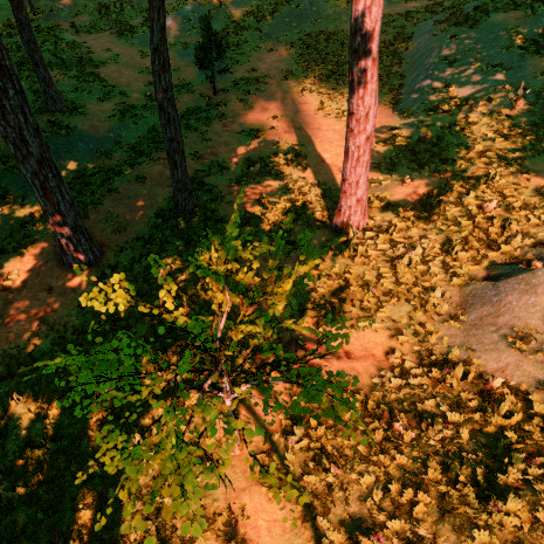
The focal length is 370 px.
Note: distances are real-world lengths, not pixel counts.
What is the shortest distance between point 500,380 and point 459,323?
1.81 m

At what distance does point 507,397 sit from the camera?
290 inches

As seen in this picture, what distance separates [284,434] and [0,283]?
9970mm

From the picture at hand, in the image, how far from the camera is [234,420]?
368 cm

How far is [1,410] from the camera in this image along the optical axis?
26.4 ft

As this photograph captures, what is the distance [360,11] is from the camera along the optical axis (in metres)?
9.00

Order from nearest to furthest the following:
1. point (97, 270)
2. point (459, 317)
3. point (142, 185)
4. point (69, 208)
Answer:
point (459, 317), point (69, 208), point (97, 270), point (142, 185)

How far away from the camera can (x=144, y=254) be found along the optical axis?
12.2m

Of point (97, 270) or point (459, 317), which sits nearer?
point (459, 317)

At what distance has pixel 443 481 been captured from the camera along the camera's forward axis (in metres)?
6.11

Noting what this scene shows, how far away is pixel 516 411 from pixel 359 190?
690 cm

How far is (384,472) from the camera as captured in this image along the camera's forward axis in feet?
21.6

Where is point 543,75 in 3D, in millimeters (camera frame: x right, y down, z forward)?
(10035, -7217, 15724)

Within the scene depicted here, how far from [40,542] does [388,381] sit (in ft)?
25.0

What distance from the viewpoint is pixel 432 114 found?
1668 cm

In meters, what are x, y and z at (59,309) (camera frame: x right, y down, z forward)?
(-6.33, 1.14, 10.50)

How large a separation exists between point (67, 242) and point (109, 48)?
20.1 metres

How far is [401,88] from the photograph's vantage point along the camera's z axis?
19.7 m

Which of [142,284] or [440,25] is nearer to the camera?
[142,284]

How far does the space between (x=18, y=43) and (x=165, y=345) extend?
24.3m

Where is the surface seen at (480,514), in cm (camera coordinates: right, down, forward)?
(309, 365, 557)

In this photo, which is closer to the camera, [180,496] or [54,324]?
[180,496]

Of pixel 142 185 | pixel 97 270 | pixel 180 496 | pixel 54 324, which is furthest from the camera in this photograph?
pixel 142 185
